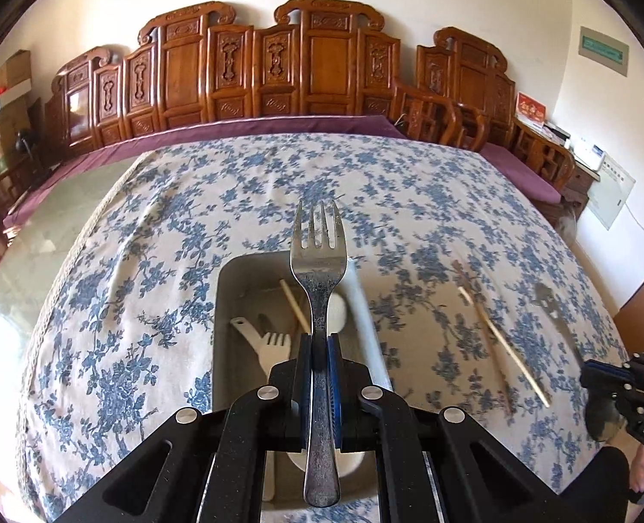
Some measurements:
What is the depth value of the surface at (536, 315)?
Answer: 273 mm
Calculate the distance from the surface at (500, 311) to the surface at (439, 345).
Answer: 113 mm
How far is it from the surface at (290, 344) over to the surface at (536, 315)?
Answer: 331 mm
